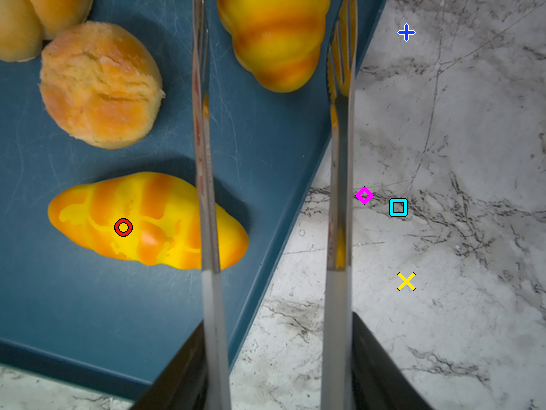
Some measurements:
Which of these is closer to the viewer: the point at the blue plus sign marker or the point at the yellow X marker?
The point at the blue plus sign marker.
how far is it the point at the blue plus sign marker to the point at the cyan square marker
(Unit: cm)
13.0 centimeters.
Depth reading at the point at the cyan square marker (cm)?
19.8 centimeters.
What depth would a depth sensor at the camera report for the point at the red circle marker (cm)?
14.3 centimeters.
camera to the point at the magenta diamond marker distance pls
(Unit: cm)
19.5 centimeters.
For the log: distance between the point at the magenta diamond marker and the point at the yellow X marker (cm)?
8.9 centimeters.
